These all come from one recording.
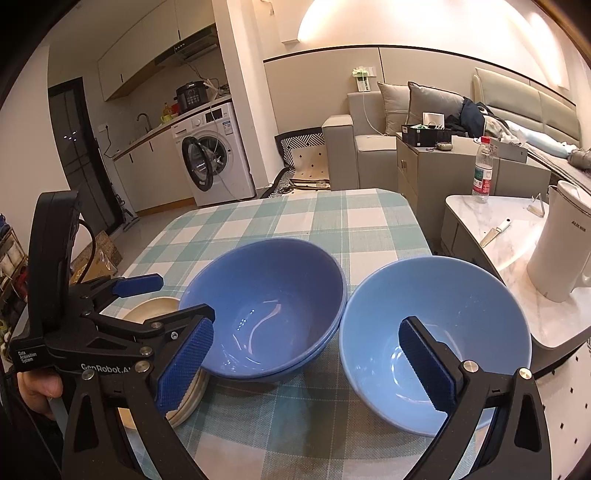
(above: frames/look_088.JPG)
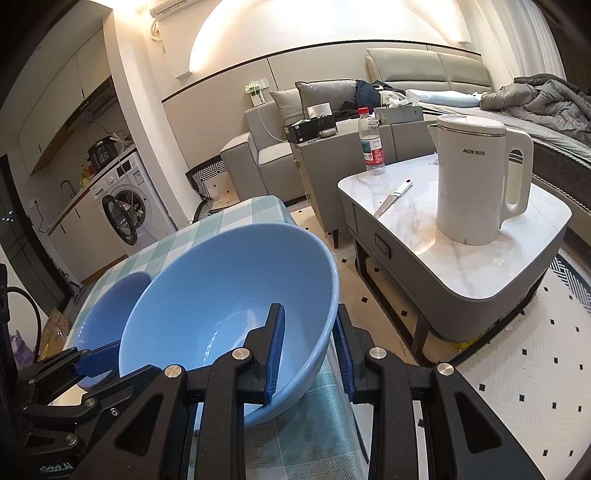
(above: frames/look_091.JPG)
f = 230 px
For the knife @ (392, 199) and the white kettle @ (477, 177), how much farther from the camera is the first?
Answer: 25.8 cm
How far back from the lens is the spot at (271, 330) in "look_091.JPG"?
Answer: 9.6 cm
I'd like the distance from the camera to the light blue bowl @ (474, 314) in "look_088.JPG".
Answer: 17.4 cm
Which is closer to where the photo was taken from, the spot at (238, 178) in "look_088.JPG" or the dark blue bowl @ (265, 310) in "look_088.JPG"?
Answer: The dark blue bowl @ (265, 310) in "look_088.JPG"
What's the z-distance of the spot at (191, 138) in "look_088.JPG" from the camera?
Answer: 133.9 cm
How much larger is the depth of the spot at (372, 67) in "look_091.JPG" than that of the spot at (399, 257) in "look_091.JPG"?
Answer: 102.4 cm
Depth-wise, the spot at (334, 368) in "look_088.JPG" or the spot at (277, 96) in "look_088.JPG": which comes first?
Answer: The spot at (334, 368) in "look_088.JPG"
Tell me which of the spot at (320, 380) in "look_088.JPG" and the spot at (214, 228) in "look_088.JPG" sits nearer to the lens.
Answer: The spot at (320, 380) in "look_088.JPG"
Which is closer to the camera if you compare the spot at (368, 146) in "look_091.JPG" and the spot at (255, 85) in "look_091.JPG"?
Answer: The spot at (368, 146) in "look_091.JPG"
